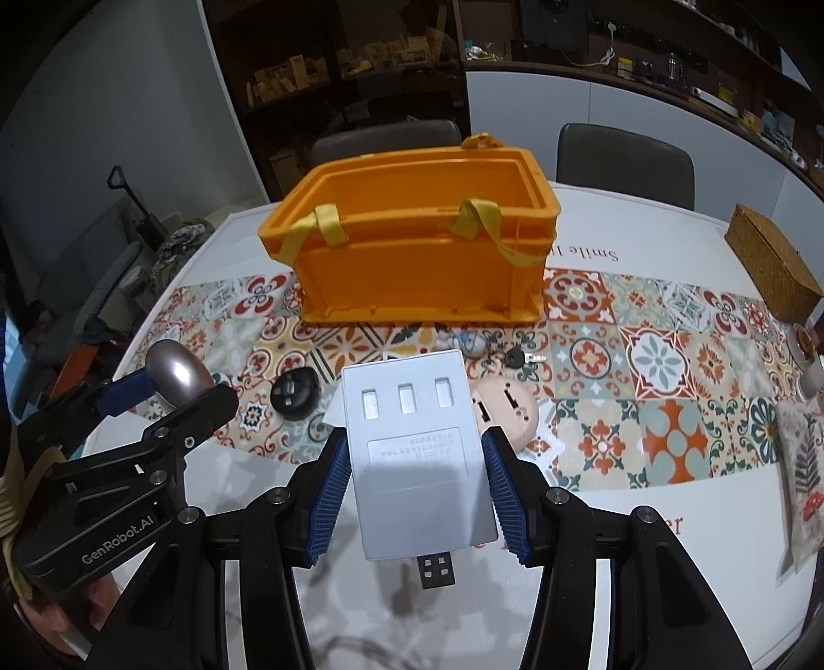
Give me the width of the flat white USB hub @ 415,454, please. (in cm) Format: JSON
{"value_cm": 4.6}

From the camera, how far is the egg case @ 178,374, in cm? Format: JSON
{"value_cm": 11.8}

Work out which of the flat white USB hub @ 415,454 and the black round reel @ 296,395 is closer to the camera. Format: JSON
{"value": "flat white USB hub"}

